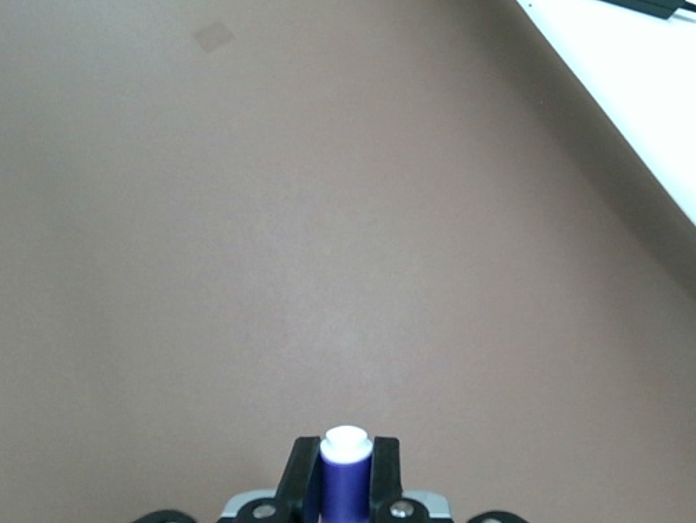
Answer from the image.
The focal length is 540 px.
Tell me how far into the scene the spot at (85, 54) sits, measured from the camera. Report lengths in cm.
46.0
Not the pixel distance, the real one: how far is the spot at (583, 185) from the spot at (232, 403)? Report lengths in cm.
34.9
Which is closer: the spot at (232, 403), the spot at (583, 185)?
spot at (232, 403)
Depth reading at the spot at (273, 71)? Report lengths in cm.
47.4
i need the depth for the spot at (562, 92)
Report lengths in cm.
49.8
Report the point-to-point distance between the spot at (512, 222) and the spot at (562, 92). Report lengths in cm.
14.8
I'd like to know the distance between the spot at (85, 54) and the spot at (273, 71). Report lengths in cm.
15.5
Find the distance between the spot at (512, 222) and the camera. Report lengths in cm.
45.3
